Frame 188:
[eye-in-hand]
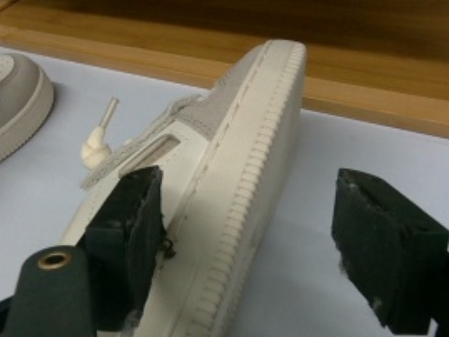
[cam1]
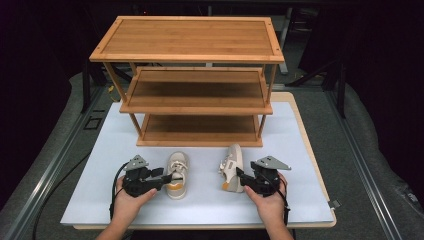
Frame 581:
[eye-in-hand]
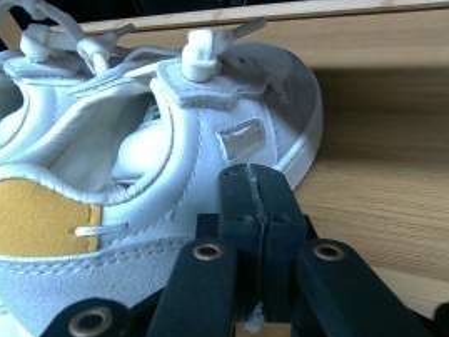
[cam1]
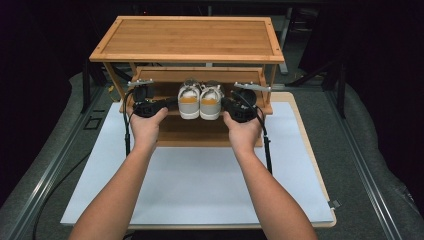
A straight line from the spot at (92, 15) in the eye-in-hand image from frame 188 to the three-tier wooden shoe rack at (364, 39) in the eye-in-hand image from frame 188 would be 0.242 meters long.
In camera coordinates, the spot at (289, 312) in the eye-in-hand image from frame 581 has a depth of 0.079 meters.
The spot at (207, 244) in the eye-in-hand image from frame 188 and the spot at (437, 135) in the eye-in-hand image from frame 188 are 0.162 meters apart.
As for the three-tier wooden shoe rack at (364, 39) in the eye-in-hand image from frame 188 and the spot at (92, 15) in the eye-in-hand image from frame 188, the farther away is the spot at (92, 15) in the eye-in-hand image from frame 188.
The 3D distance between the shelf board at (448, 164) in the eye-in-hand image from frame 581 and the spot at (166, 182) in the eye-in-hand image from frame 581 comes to 0.111 meters.
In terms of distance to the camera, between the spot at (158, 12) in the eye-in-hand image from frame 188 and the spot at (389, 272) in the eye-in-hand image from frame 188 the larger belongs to the spot at (158, 12) in the eye-in-hand image from frame 188.
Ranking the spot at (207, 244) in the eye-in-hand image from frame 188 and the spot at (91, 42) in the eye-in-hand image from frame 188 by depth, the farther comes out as the spot at (91, 42) in the eye-in-hand image from frame 188.
